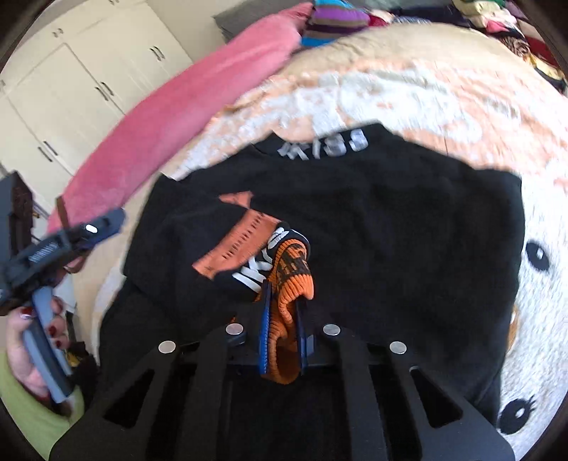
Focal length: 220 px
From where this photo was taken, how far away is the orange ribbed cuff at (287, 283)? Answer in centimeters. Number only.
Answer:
10
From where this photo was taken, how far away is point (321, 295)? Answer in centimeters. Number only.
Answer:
13
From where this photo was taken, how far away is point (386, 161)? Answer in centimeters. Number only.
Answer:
16
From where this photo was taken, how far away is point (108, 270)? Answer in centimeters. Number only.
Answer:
33
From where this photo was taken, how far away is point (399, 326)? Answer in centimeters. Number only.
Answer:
10
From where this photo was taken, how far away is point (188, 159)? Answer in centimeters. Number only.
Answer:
41
